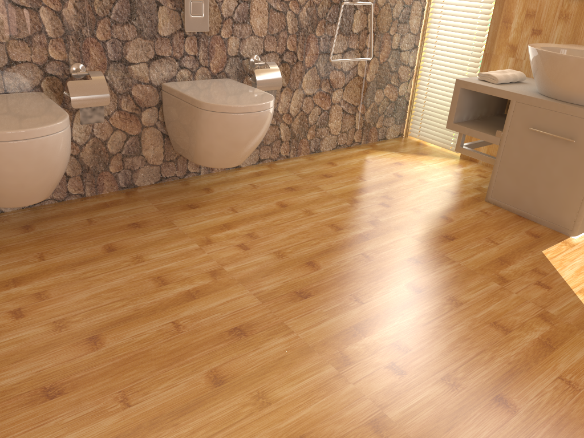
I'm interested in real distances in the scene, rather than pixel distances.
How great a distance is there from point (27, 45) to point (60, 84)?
19cm

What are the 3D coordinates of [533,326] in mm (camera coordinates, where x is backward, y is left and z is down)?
(-1708, -816, 363)

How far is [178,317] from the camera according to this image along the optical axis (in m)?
1.62

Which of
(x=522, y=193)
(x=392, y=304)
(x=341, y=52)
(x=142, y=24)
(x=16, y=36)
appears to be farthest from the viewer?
(x=341, y=52)

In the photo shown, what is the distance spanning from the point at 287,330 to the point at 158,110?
1.32 meters

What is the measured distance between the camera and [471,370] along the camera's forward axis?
1.49 metres

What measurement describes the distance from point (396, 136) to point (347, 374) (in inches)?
94.3

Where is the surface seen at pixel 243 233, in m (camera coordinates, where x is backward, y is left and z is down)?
(-2.16, 0.21, 0.06)

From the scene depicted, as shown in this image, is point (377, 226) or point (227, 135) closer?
point (227, 135)

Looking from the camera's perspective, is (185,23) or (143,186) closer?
(185,23)

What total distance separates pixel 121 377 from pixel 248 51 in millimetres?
1762

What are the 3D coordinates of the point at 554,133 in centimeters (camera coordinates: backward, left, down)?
(-230, -119, -39)

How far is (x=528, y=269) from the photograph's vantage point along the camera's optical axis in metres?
2.05

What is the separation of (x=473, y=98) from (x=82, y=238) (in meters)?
2.09

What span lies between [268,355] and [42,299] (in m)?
0.78

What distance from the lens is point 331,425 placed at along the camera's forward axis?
1.28 m

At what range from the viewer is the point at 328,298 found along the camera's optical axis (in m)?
1.77

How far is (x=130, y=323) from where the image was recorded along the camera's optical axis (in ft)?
5.18

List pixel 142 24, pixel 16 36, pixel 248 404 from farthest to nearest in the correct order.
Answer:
1. pixel 142 24
2. pixel 16 36
3. pixel 248 404

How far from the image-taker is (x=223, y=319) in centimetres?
163

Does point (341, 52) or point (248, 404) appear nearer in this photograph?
point (248, 404)

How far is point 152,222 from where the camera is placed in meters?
2.19

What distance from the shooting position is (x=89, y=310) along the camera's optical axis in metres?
1.62
